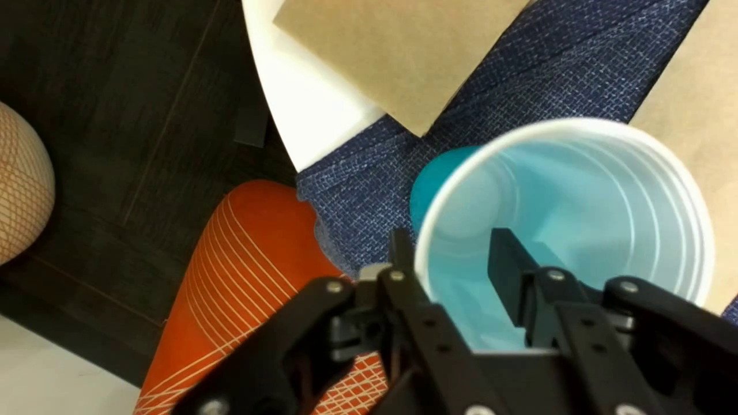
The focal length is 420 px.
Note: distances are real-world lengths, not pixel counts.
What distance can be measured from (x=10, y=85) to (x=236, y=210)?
866 millimetres

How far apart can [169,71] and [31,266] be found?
0.648 metres

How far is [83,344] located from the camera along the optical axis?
1141 millimetres

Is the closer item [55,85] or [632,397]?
[632,397]

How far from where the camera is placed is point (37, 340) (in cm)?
104.6

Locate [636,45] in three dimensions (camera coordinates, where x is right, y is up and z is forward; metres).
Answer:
(0.145, 0.090, 0.232)

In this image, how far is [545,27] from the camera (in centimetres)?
22.3

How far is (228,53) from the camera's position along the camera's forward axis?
3.230ft

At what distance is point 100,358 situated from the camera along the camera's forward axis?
3.739 ft

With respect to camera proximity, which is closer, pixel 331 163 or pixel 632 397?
pixel 632 397

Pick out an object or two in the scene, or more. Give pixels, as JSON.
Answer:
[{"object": "cup", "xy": [583, 196]}]

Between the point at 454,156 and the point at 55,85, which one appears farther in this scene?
the point at 55,85

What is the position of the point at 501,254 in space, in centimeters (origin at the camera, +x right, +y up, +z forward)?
(4.6, -1.6, 15.1)

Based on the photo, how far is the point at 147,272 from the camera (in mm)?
1098

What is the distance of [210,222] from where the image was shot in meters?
0.648

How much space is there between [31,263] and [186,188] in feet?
1.593

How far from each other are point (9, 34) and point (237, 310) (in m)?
0.985

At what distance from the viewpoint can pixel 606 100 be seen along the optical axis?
23.8 cm
